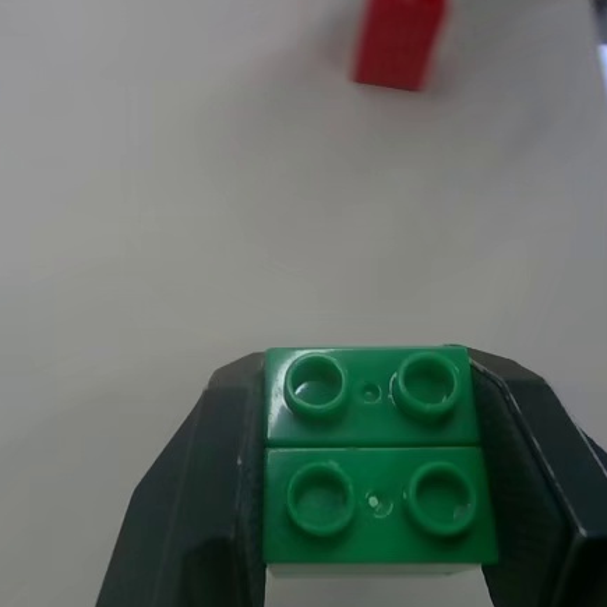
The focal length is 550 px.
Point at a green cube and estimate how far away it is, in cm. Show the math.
Position in the image: (401, 398)
Edges: (267, 399), (472, 396)
Size in the image = sqrt((472 - 267)^2 + (399 - 396)^2) = 205 px
Physical size: about 3.1 cm
Depth = focal length * physical size / size in the image = 550 * 3.1 / 205 = 8.3 cm
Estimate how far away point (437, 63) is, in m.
0.213
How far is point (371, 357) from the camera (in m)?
0.086
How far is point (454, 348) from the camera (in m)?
0.084
